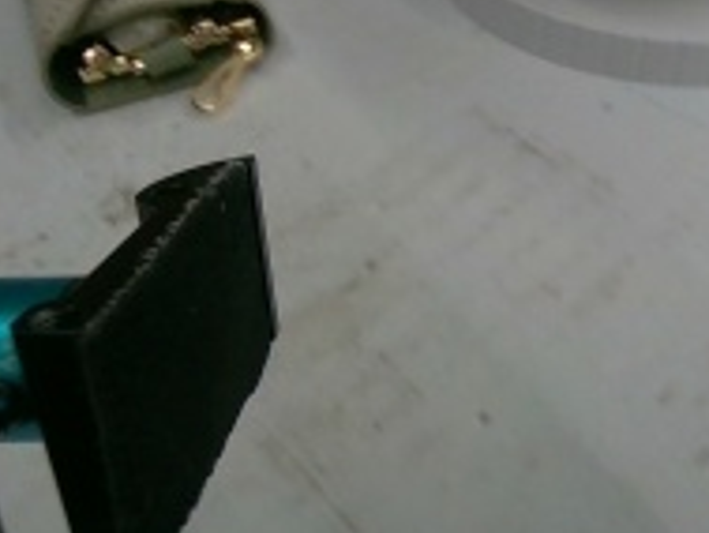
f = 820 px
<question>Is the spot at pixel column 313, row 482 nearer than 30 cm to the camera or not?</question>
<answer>yes</answer>
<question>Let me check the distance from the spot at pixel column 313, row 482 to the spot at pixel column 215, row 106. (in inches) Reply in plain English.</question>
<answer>The distance from the spot at pixel column 313, row 482 to the spot at pixel column 215, row 106 is 4.6 in.</answer>
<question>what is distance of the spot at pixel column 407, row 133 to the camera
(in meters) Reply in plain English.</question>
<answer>The spot at pixel column 407, row 133 lies at roughly 0.221 m from the camera.</answer>
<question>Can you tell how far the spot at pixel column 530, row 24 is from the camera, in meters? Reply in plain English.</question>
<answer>The spot at pixel column 530, row 24 is at a depth of 0.233 m.</answer>
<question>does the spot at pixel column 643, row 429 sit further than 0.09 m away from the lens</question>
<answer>yes</answer>
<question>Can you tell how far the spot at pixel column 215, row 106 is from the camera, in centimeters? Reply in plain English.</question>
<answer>In this image, the depth of the spot at pixel column 215, row 106 is roughly 23.5 cm.</answer>
